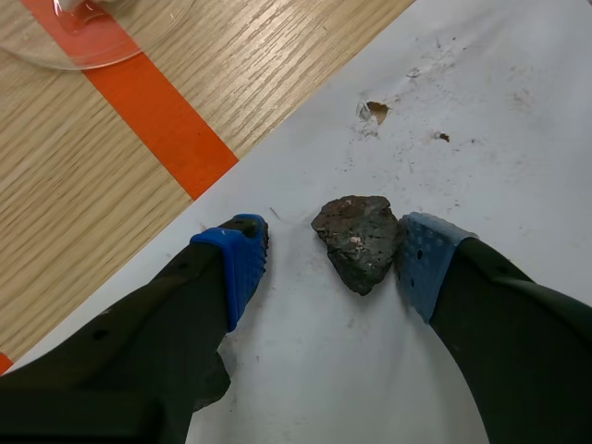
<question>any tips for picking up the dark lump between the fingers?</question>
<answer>Close slowly and grip gently; it may crumble.</answer>
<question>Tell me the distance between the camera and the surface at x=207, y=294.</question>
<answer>9.8 cm</answer>
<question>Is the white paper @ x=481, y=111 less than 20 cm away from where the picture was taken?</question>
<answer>yes</answer>
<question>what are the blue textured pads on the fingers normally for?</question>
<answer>They give the fingers extra grip so held objects don't slip.</answer>
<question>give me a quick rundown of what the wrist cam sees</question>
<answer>Two dark gripper fingers with blue pads reach in over a white sheet, with a dark, rough, rock-like lump between them. Small bits of debris and smudges are scattered on the sheet, and another dark piece is partly hidden near the left finger. At the upper left there's a wood-grain surface with an orange-red strip and part of a clear, round-edged item.</answer>
